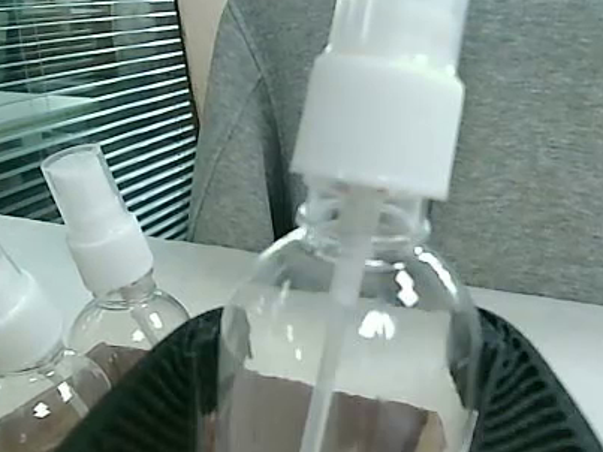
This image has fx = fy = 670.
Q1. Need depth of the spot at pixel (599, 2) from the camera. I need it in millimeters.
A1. That's 330 mm.

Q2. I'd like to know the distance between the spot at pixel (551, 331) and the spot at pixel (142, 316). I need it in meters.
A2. About 0.245 m.

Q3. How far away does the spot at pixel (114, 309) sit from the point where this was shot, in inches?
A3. It's roughly 8.4 in from the lens.

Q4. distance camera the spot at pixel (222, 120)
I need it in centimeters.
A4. 47.4 cm from the camera.

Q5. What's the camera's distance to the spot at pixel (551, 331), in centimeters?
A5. That's 36.9 cm.

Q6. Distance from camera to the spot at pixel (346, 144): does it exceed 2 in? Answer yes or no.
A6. yes

